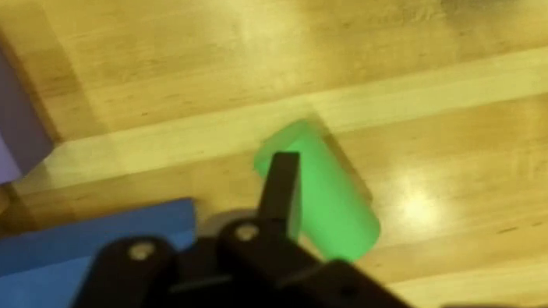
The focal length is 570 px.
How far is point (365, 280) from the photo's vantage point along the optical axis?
9.2 cm

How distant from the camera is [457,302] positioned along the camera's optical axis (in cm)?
36.0

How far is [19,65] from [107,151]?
6.4 cm

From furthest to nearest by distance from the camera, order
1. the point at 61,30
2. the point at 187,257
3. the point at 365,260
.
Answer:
the point at 365,260 > the point at 61,30 > the point at 187,257

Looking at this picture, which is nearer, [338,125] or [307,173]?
[307,173]

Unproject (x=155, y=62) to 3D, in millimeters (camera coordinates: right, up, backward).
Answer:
(-63, 49, -316)

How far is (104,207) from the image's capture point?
0.35m

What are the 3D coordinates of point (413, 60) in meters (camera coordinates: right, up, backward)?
(0.076, 0.051, -0.302)

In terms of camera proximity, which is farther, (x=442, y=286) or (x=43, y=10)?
(x=442, y=286)

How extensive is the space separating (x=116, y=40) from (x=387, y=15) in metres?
0.14

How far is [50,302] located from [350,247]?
0.507 feet

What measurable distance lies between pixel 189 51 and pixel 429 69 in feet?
0.43

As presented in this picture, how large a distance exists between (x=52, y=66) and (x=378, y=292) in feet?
0.91

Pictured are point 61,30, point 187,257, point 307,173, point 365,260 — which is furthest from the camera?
point 365,260

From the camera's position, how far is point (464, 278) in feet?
1.16

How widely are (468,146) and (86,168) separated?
218mm

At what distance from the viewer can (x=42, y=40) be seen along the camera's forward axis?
317 mm

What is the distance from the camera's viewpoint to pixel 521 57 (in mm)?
296

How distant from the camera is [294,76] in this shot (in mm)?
312

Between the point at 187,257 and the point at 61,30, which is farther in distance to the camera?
the point at 61,30

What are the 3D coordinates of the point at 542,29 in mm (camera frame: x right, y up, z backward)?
(145, 67, -289)

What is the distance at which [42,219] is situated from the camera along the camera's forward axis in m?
0.36

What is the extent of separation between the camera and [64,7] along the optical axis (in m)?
0.31
